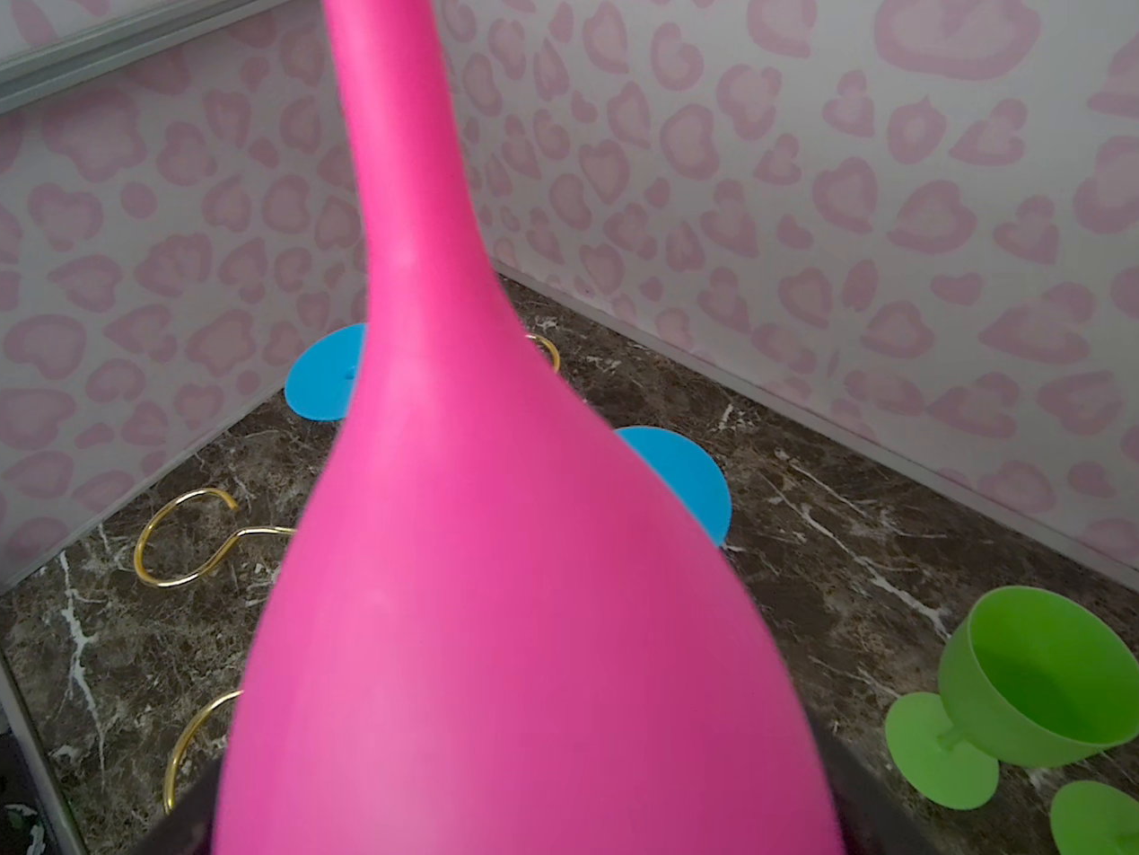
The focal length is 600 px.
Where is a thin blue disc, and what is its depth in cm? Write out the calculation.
Position in the image: (690, 472)
Endpoints: (648, 426), (730, 519)
Apparent size = sqrt((730 - 648)^2 + (519 - 426)^2) = 124 px
True size ≈ 5.6 cm
Distance from the camera = focal length * true size / apparent size = 600 * 5.6 / 124 = 27.1 cm
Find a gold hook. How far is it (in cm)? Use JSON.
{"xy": [205, 490], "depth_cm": 69.7}
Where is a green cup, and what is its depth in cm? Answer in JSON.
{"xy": [1044, 689], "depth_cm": 37.6}
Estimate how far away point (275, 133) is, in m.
0.728
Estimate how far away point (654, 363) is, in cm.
75.4
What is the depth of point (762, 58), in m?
0.528
